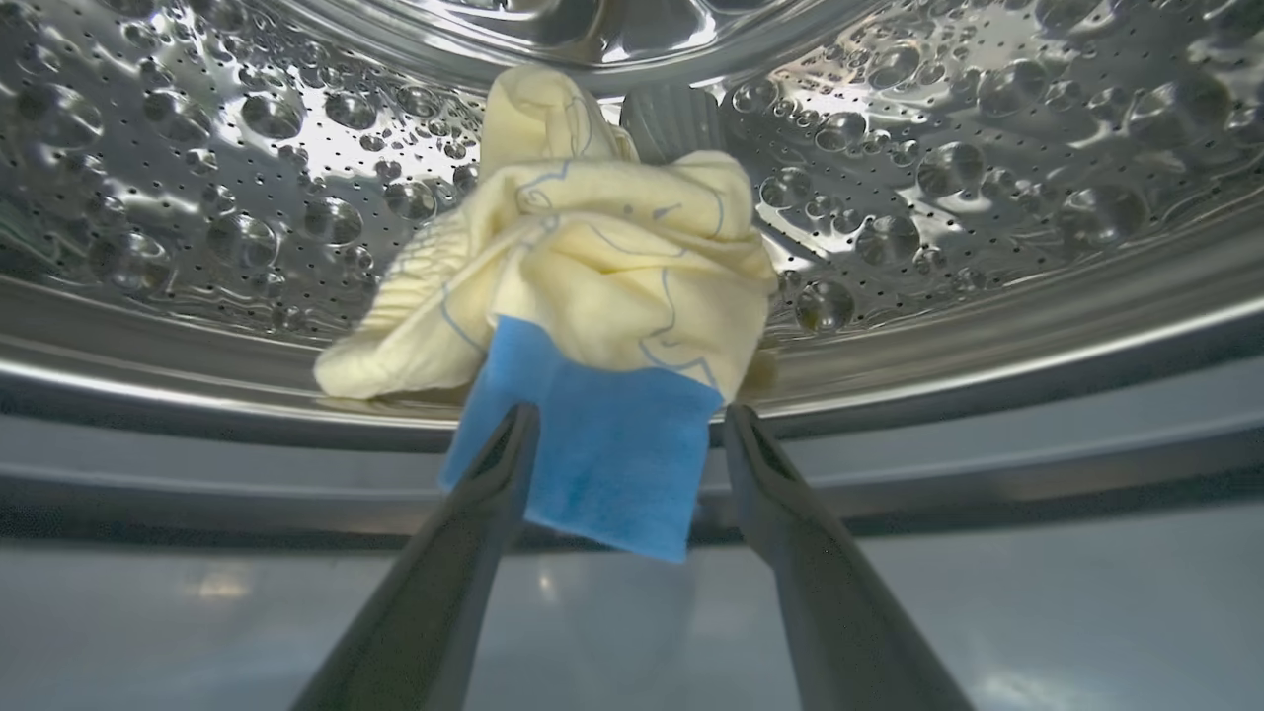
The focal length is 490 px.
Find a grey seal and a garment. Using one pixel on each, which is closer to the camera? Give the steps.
Grey seal: pixel (1038, 473), depth ~ 10.0 cm
Garment: pixel (613, 268), depth ~ 13.7 cm
Compare the depths: 10.0 < 13.7
Closer: grey seal
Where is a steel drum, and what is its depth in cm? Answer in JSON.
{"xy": [987, 147], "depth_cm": 19.3}
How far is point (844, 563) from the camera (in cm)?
6.5
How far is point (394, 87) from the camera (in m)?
0.26
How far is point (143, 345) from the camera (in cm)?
11.3
